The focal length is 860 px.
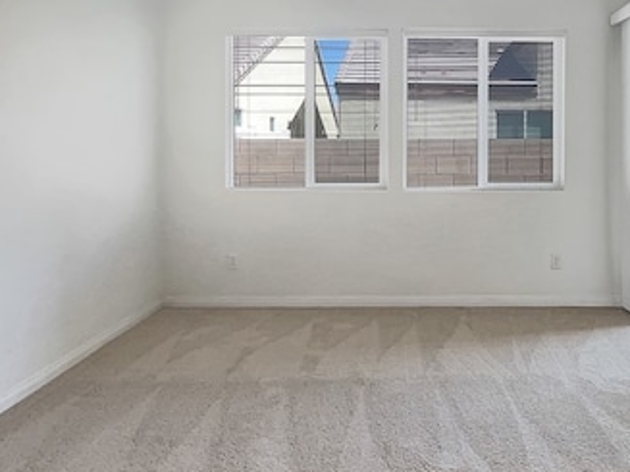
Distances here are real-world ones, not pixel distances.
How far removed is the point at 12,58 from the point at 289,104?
303 cm

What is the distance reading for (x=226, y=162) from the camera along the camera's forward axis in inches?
271

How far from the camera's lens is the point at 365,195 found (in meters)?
6.76

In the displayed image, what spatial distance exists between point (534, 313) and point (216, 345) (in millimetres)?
2408

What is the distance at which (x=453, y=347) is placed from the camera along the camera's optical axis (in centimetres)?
515

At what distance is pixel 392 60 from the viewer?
6729 mm

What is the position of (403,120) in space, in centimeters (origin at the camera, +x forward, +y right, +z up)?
(673, 70, 90)

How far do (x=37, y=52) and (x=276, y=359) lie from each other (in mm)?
2017

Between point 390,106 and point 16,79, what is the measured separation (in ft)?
10.6

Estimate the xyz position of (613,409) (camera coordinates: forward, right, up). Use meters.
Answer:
(3.71, 1.35, -0.78)

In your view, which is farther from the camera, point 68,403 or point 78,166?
point 78,166

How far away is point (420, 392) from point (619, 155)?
3.13 m

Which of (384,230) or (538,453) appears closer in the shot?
(538,453)

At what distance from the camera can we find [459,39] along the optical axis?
671 centimetres

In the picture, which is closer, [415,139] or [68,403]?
[68,403]

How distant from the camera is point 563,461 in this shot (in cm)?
306

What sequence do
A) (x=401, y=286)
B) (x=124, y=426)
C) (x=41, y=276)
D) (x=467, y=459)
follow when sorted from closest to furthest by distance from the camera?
(x=467, y=459) → (x=124, y=426) → (x=41, y=276) → (x=401, y=286)

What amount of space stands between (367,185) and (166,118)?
1624 millimetres

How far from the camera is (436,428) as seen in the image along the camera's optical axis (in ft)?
11.6

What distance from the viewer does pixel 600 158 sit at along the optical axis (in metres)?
6.53

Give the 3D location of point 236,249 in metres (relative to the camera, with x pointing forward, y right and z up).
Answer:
(6.88, -0.61, -0.11)

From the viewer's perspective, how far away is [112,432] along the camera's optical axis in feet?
12.0

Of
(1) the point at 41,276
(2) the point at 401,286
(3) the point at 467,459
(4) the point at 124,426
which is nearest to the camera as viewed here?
(3) the point at 467,459
